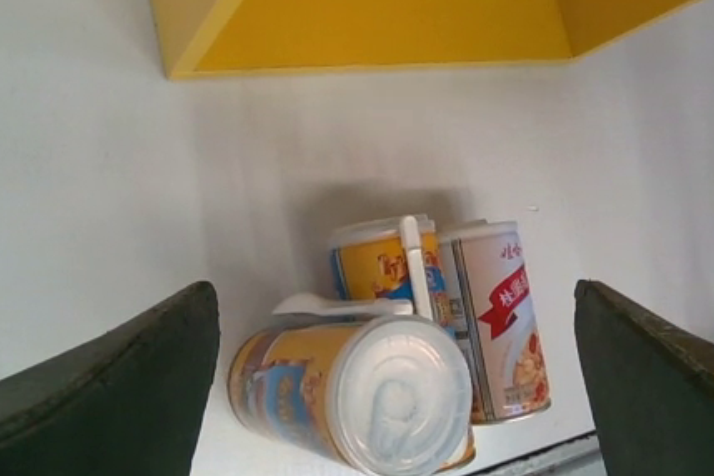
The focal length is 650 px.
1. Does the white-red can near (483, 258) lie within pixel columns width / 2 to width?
yes
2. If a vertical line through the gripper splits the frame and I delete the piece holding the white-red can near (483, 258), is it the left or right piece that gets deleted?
right
